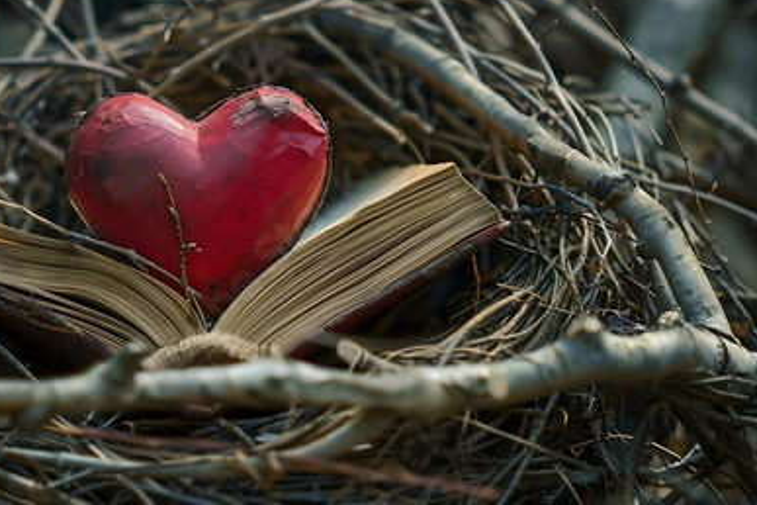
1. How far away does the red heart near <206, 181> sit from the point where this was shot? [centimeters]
77.6 centimeters
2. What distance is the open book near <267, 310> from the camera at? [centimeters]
76.6 centimeters
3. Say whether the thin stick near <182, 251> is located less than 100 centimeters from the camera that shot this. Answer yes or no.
yes
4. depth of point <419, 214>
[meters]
0.785 meters
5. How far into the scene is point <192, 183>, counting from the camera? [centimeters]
77.6 centimeters
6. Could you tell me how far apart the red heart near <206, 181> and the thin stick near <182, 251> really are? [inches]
1.3 inches
